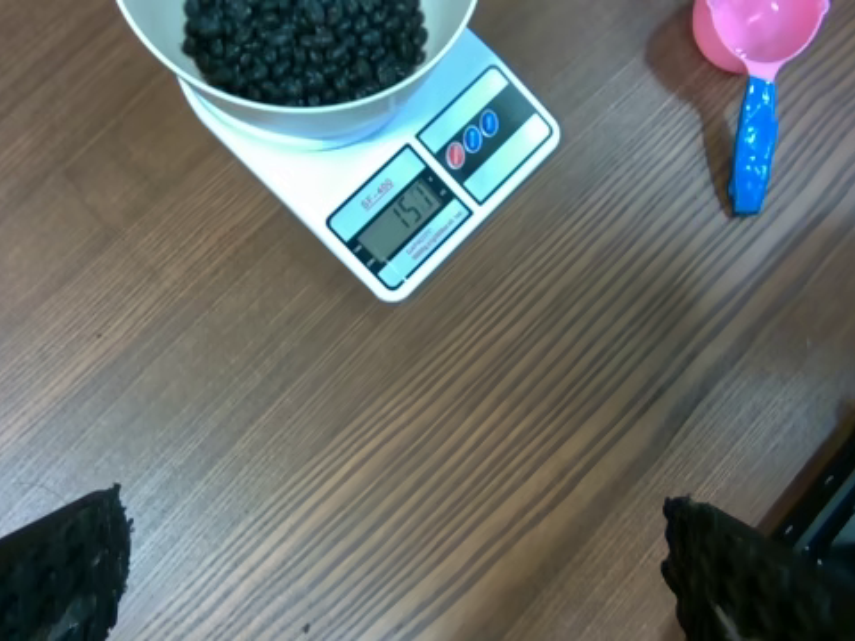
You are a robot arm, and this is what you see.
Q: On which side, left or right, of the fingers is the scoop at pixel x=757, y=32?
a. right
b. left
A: a. right
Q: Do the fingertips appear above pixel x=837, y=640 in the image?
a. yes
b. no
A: a. yes
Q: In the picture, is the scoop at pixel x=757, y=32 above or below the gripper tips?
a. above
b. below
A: a. above
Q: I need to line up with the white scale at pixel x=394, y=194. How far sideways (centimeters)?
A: 0.9 centimetres to the left.
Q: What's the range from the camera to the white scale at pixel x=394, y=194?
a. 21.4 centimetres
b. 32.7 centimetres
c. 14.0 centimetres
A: b. 32.7 centimetres
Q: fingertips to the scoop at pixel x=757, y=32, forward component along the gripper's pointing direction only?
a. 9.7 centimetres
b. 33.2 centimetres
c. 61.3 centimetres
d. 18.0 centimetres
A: b. 33.2 centimetres
